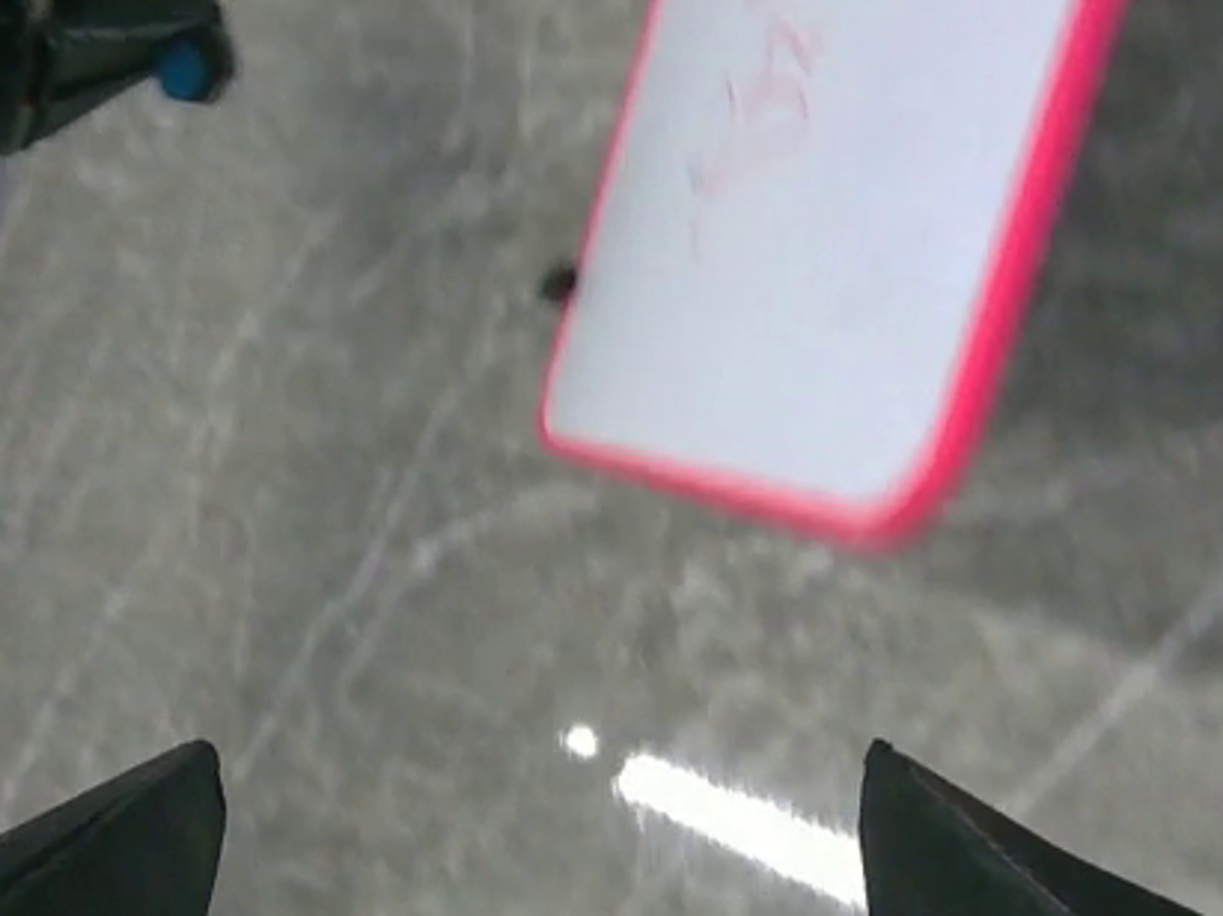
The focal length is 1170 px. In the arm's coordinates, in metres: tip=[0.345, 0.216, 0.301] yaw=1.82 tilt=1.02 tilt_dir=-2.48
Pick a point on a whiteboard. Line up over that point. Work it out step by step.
Whiteboard: pixel (855, 114)
Going straight down, the gripper lands at: (1041, 701)
Error right in the image ≈ -0.006 m
Error up in the image ≈ 0.139 m
Image right, in the arm's axes = (cos(yaw), sin(yaw)) = (cos(1.82), sin(1.82)) = (-0.247, 0.969)
Image up, in the arm's axes = (-sin(yaw), cos(yaw)) = (-0.969, -0.247)
Move = error right × image right + error up × image up = -0.006 × (-0.247, 0.969) + 0.139 × (-0.969, -0.247) = (-0.133, -0.040) m
New position = tip + move = (0.345, 0.216) + (-0.133, -0.040) = (0.212, 0.176) m
Length of the move = √((-0.133)² + (-0.040)²) = 0.139 m
Lined up before the move (within 0.02 m)? 0.139 ≥ 0.02, so no
